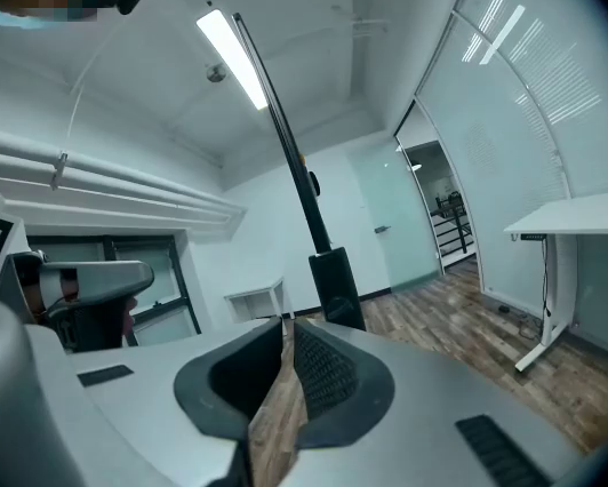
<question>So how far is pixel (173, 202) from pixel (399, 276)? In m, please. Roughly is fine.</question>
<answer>3.2 meters</answer>
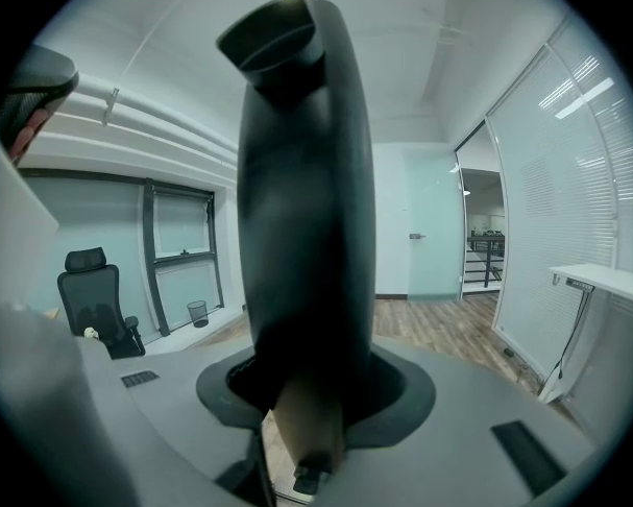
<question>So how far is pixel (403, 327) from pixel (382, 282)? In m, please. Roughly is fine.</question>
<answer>0.9 meters</answer>
